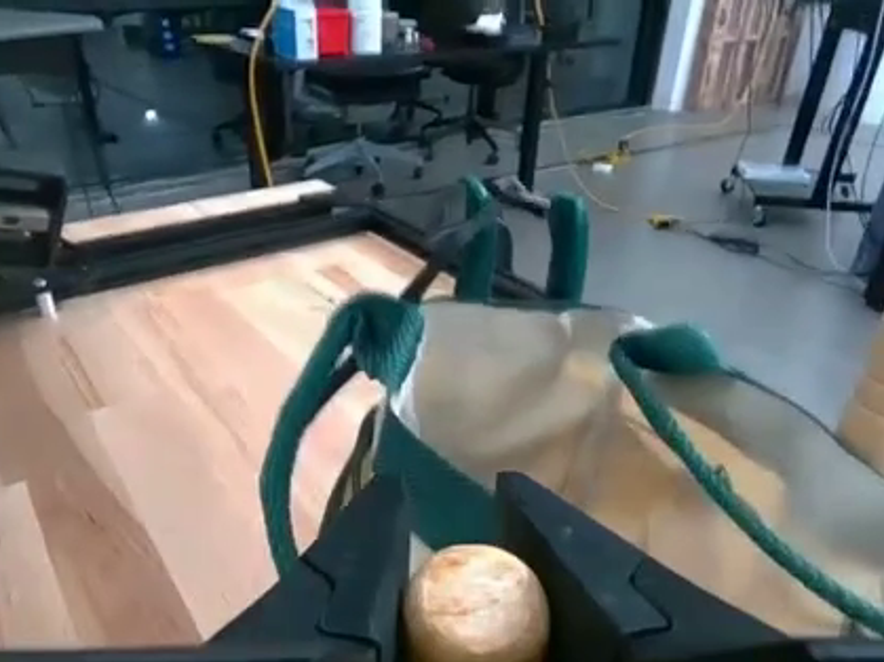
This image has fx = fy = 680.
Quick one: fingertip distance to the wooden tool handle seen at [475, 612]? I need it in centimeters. 3.6
